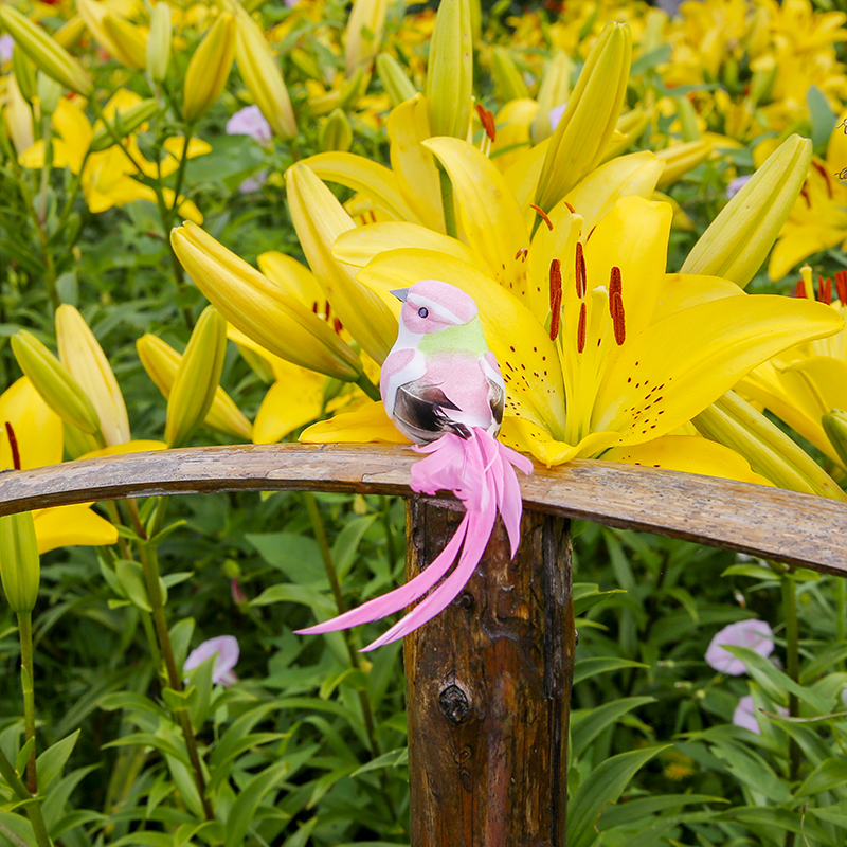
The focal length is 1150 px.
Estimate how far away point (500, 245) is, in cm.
42.7
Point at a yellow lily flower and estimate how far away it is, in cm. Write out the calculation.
Position in the image: (582, 317)
Endpoints: (345, 236), (828, 334)
Span in the image = sqrt((828 - 345)^2 + (334 - 236)^2) = 493 px
Physical span: about 17.2 cm
Depth = focal length * physical span / span in the image = 1150 * 17.2 / 493 = 40.1 cm
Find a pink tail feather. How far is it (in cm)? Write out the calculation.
Position in the image: (473, 534)
Endpoints: (365, 650), (503, 445)
Span in the image = sqrt((503 - 365)^2 + (650 - 445)^2) = 247 px
Physical span: about 7.3 cm
Depth = focal length * physical span / span in the image = 1150 * 7.3 / 247 = 34.0 cm
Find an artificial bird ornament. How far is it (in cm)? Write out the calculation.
Position in the image: (452, 442)
Endpoints: (433, 616), (452, 286)
Span in the image = sqrt((452 - 433)^2 + (616 - 286)^2) = 331 px
Physical span: about 10.3 cm
Depth = focal length * physical span / span in the image = 1150 * 10.3 / 331 = 35.8 cm
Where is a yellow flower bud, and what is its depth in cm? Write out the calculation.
Position in the image: (328, 270)
Endpoints: (292, 166), (381, 361)
Span in the image = sqrt((381 - 292)^2 + (361 - 166)^2) = 214 px
Physical span: about 7.9 cm
Depth = focal length * physical span / span in the image = 1150 * 7.9 / 214 = 42.5 cm
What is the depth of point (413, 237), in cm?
40.7
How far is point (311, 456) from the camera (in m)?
0.379
